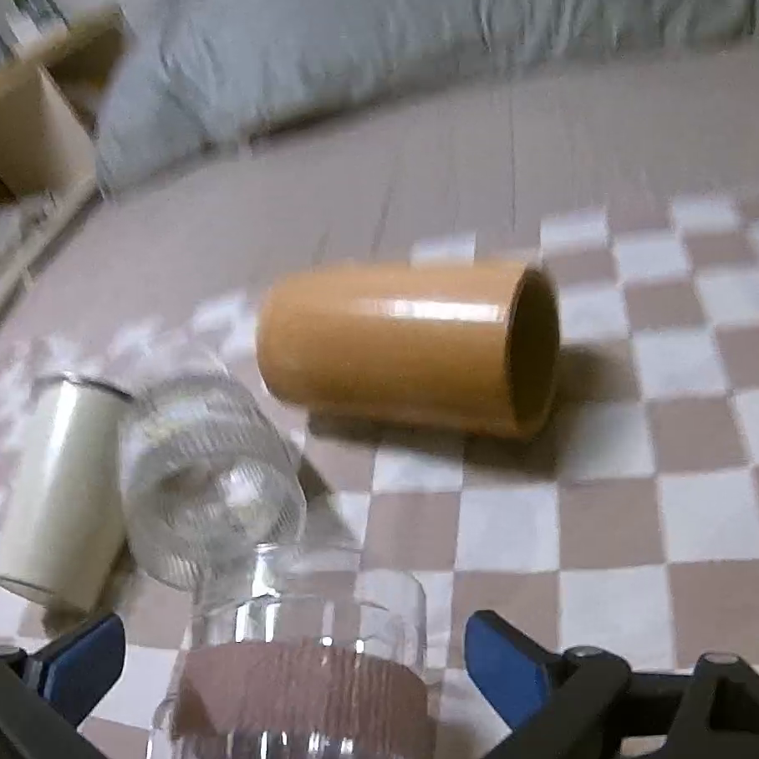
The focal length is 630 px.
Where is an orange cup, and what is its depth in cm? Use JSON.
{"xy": [442, 346], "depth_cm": 22.2}
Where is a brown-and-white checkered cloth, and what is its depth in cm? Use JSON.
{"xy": [739, 475], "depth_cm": 18.9}
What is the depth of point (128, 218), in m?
0.884
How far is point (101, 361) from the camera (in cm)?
46.5
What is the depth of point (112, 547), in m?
0.298
